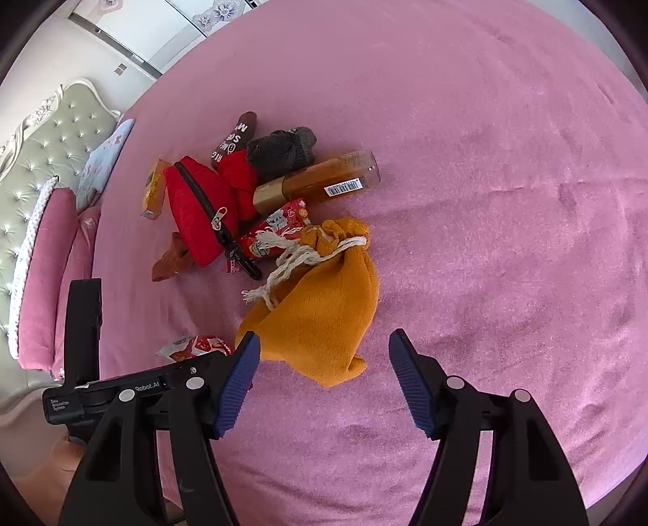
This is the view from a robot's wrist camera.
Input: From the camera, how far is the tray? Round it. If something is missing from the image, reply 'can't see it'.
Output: can't see it
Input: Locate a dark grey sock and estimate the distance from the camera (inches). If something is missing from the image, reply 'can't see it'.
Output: (284, 148), 9 inches
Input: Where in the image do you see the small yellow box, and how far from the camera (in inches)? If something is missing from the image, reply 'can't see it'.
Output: (153, 194), 14 inches
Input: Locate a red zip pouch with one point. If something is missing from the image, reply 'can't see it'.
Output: (199, 213)
